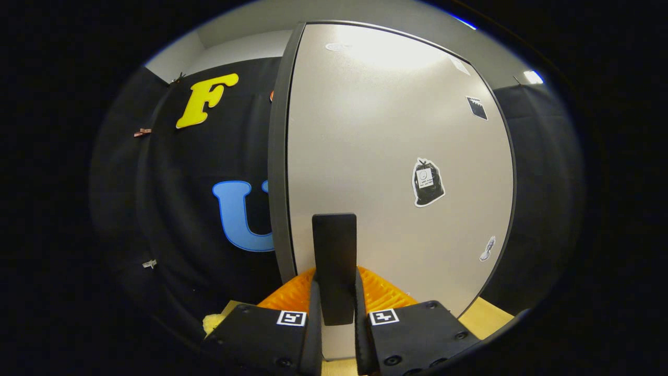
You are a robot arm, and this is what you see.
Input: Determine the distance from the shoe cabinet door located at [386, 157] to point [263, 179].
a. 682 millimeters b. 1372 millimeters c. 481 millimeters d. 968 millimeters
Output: c. 481 millimeters
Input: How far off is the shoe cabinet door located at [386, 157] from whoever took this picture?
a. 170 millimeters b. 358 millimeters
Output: a. 170 millimeters
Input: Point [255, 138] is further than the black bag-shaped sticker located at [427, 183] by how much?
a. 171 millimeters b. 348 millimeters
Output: b. 348 millimeters
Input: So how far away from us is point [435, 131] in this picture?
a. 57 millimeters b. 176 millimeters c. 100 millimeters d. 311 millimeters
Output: b. 176 millimeters
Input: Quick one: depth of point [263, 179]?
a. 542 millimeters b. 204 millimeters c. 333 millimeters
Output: a. 542 millimeters
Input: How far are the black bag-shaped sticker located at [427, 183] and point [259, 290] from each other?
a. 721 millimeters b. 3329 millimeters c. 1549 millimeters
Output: a. 721 millimeters
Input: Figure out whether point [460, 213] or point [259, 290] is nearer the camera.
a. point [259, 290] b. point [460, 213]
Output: b. point [460, 213]
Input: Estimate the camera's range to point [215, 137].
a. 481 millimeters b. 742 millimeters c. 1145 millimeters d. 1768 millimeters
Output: a. 481 millimeters
